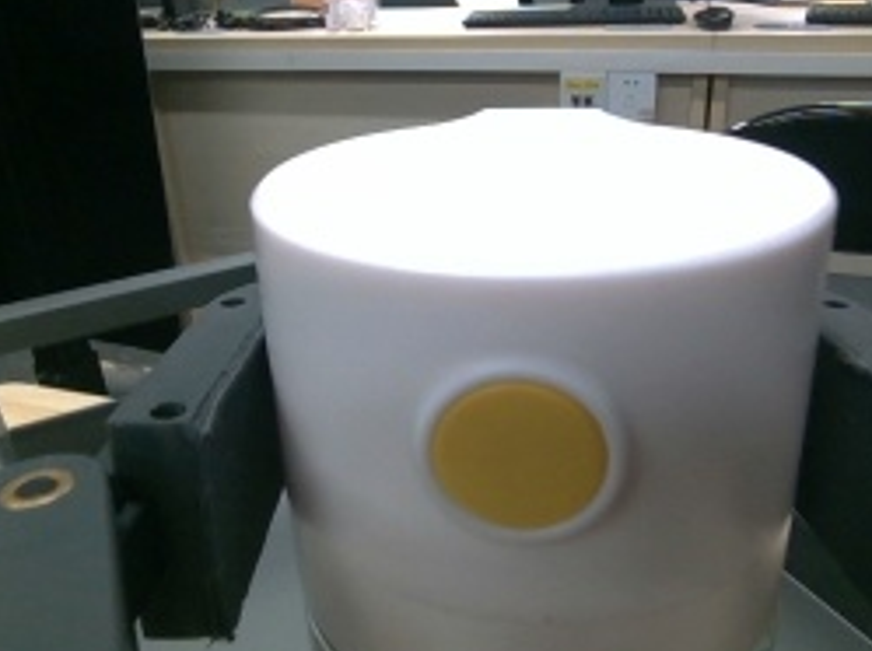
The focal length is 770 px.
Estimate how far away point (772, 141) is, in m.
0.739
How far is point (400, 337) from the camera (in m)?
0.063
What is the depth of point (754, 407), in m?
0.069
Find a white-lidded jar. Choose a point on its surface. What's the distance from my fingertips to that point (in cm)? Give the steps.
Where the fingertips would meet: at (516, 328), depth ≈ 11.2 cm
White-lidded jar: at (541, 390), depth ≈ 6.2 cm
Forward = object depth − fingertip depth = 6.2 − 11.2 = -5.0 cm
Right of the fingertips ≈ -0.2 cm
Down from the fingertips ≈ 0.2 cm
Distance = √(forward² + right² + down²) = √((-5.0)² + (-0.2)² + 0.2²) = 5.0 cm
